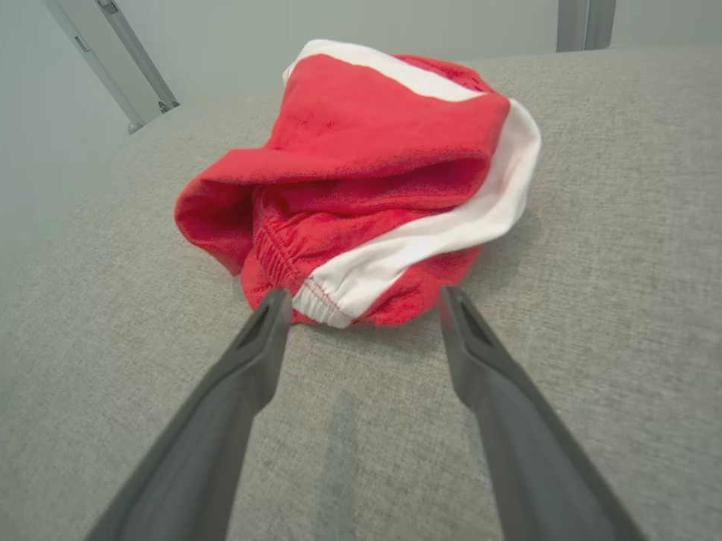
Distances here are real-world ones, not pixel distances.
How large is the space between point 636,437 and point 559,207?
96 millimetres

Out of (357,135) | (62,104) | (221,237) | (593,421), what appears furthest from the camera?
(62,104)

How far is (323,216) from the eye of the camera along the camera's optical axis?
0.460 feet

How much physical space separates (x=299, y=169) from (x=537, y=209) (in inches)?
4.20

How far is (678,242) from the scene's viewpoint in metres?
0.14

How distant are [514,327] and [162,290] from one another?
0.630 ft

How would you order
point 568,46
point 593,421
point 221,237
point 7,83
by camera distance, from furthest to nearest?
point 7,83, point 568,46, point 221,237, point 593,421

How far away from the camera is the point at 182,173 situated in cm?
31.7

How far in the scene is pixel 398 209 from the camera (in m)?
0.14

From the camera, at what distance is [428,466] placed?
116 mm

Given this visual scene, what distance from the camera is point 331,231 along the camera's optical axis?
0.14 m

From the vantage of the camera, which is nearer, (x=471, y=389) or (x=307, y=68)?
(x=471, y=389)

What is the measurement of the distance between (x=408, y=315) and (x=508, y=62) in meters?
0.27

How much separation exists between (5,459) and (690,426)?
300 mm

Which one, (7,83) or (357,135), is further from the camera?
(7,83)

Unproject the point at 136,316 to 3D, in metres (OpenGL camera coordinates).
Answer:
(-0.130, -0.027, -0.210)

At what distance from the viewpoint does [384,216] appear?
0.13 meters

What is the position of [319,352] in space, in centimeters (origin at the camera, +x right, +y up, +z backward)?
(-1.7, -3.4, -15.4)

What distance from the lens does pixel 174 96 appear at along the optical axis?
1036mm

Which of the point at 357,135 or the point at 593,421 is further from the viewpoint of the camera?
the point at 357,135

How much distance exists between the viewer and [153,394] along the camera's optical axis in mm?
172

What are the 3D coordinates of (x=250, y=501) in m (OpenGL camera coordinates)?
(-0.038, -0.081, -0.128)

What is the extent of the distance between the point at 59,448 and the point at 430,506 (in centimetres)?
18.2
